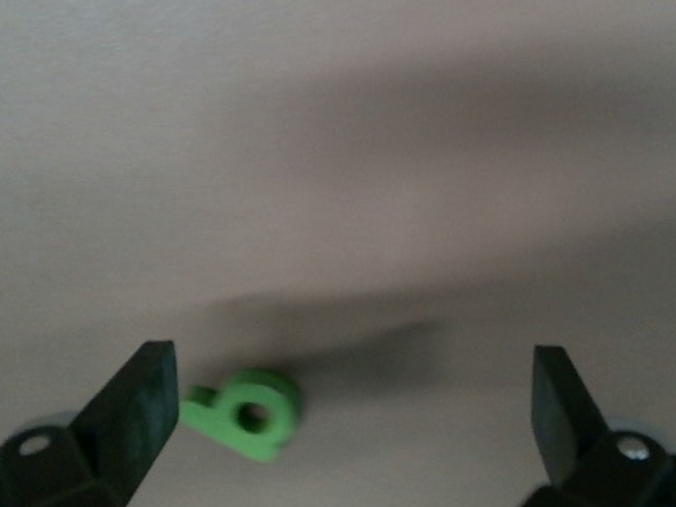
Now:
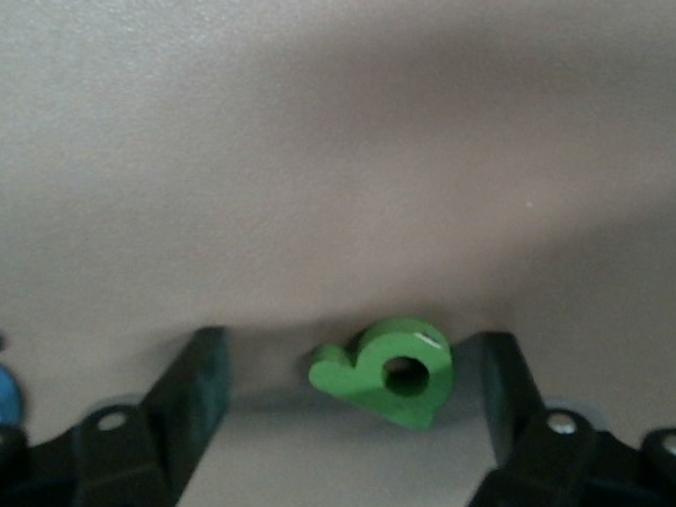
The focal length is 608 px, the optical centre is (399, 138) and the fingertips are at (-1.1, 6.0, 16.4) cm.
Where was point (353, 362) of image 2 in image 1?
[212, 404]
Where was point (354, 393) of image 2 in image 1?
[211, 429]
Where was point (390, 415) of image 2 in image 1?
[241, 448]
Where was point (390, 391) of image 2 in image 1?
[241, 429]
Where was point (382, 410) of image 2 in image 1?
[235, 443]
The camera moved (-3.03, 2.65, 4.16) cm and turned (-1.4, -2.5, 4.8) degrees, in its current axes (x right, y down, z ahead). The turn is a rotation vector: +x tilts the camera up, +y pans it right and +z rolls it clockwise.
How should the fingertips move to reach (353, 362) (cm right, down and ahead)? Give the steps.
Same point in image 1: (212, 404)
Lens distortion: small
Corrected for the turn = (212, 404) rotated by (1.4, 2.5, -4.8) degrees = (264, 397)
Parallax in x = 264 - 353 = -89 px
Pixels from centre = 264 - 399 = -135 px
Depth = (focal length * move right - pixels from centre * move ahead) / parallax = (608 * (-3.03) - (-135) * 4.16) / (-89) = (-1842.24 - (-561.6)) / (-89) = -1280.64 / (-89) = 14.4 cm
Right of the camera = (x - centre x) * depth / focal length = (353 - 399) * 14.4 / 608 = -1.1 cm
Down from the camera = (y - centre y) * depth / focal length = (362 - 138) * 14.4 / 608 = 5.3 cm
From the fingertips = (right, down, depth) - fingertips = (-1.1, 5.3, 14.4) - (-1.1, 6.0, 16.4) = (0.0, -0.7, -2.0) cm
Would the fingertips close on that exact spot? yes
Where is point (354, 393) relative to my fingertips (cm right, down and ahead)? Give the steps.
Same point in image 1: (211, 429)
Lens distortion: small
Corrected for the turn = (211, 429) rotated by (1.4, 2.5, -4.8) degrees = (265, 421)
Parallax in x = 265 - 354 = -89 px
Pixels from centre = 265 - 399 = -134 px
Depth = (focal length * move right - pixels from centre * move ahead) / parallax = (608 * (-3.03) - (-134) * 4.16) / (-89) = (-1842.24 - (-557.44)) / (-89) = -1284.8 / (-89) = 14.4 cm
Right of the camera = (x - centre x) * depth / focal length = (354 - 399) * 14.4 / 608 = -1.1 cm
Down from the camera = (y - centre y) * depth / focal length = (393 - 138) * 14.4 / 608 = 6.0 cm
From the fingertips = (right, down, depth) - fingertips = (-1.1, 6.0, 14.4) - (-1.1, 6.0, 16.4) = (0.0, 0.0, -2.0) cm
Would the fingertips close on that exact spot? yes
